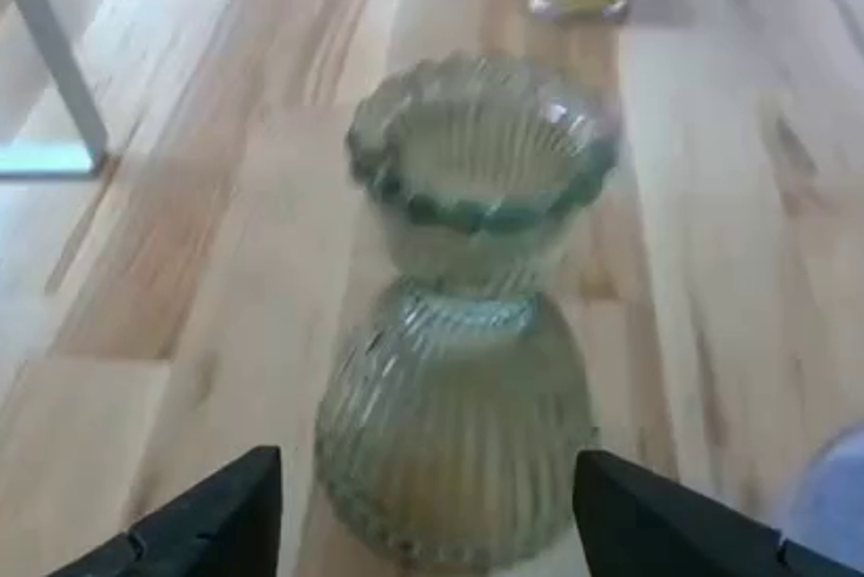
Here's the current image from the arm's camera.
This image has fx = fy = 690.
Q1. How far should you strafe to line up with the white stand at (34, 159)?
A1. Left by 13.0 cm

Q2. How much farther forward along the tool axis is the white stand at (34, 159) than the fingertips?
A2. 15.7 cm

Q3. Camera frame question: should the TCP go up or down to point at the white stand at (34, 159)?
A3. Up

